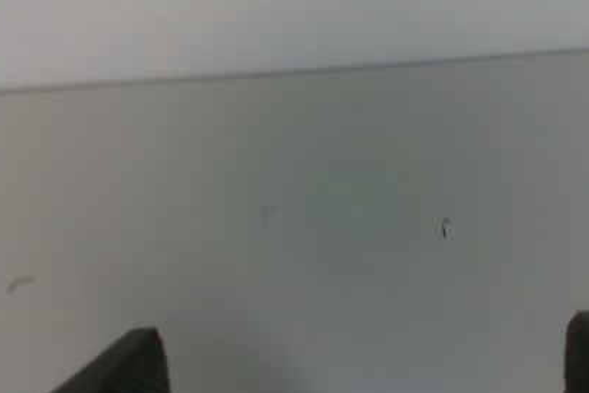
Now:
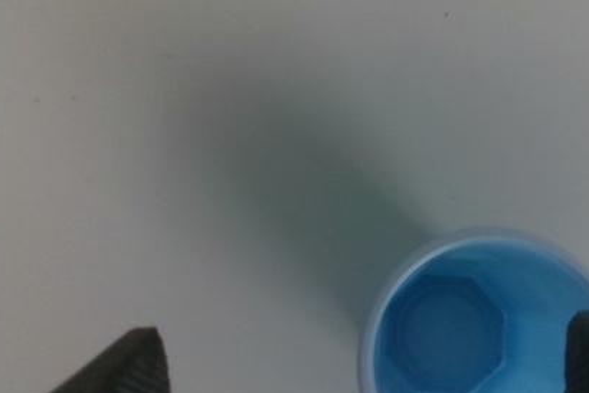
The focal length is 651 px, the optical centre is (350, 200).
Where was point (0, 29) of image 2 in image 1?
[48, 341]
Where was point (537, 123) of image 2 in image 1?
[422, 369]
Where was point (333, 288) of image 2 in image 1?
out of view
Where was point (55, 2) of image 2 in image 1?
[87, 319]
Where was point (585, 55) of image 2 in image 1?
[448, 320]
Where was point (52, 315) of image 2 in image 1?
out of view
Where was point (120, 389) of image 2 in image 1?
on the gripper
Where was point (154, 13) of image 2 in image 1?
[155, 320]
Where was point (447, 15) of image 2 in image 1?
[353, 302]
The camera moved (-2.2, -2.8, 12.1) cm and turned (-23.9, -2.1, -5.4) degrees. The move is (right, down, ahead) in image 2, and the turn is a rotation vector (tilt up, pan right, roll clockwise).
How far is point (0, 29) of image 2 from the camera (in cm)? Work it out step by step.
In image 1: (48, 341)
Lens distortion: small
Corrected for the turn = (48, 341) rotated by (23.9, 2.1, 5.4) degrees = (76, 38)
Shift in x = 76 − 0 = 76 px
Pixels from centre = 76 − 350 = -274 px
Depth = (focal length × move right − pixels from centre × move ahead) / shift = (651 × (-2.2) − (-274) × 12.1) / 76 = (-1432.2 − (-3315.4)) / 76 = 1883.2 / 76 = 24.8 cm
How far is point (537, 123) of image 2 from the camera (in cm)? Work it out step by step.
In image 1: (422, 369)
Lens distortion: small
Corrected for the turn = (422, 369) rotated by (23.9, 2.1, 5.4) degrees = (442, 100)
Shift in x = 442 − 537 = -95 px
Pixels from centre = 442 − 350 = 92 px
Depth = (focal length × move right − pixels from centre × move ahead) / shift = (651 × (-2.2) − 92 × 12.1) / (-95) = (-1432.2 − 1113.2) / (-95) = -2545.4 / (-95) = 26.8 cm
